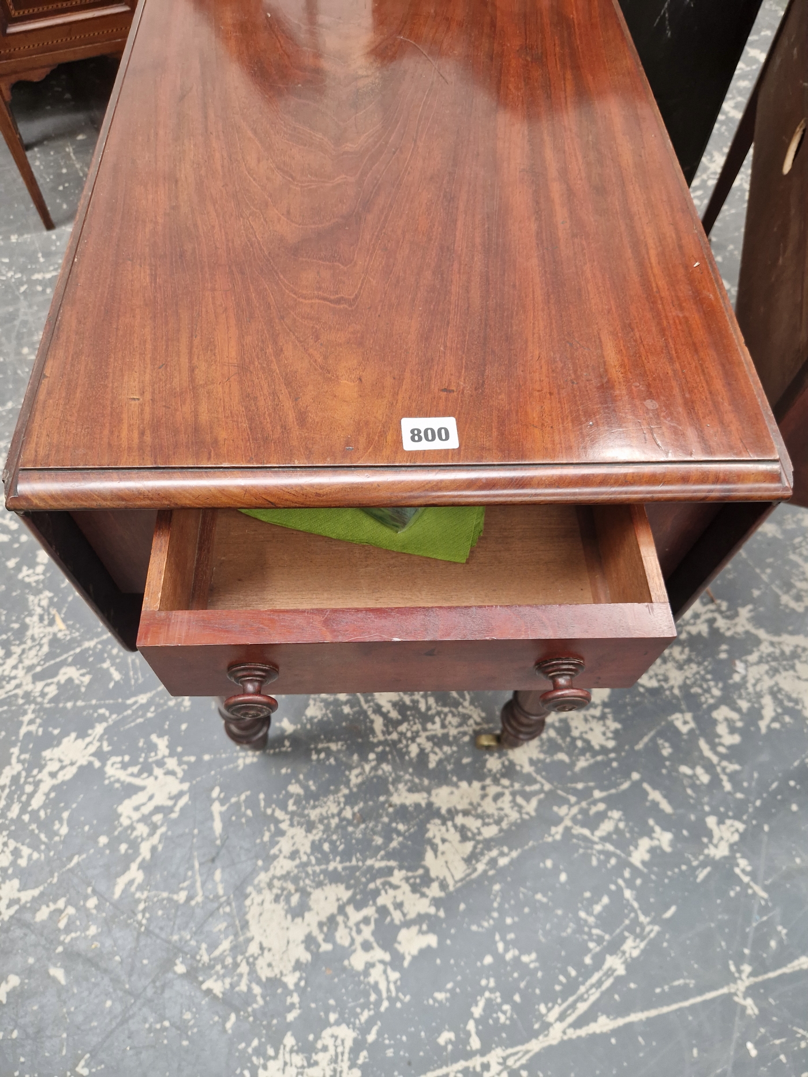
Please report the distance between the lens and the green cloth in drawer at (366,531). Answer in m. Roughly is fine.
0.71
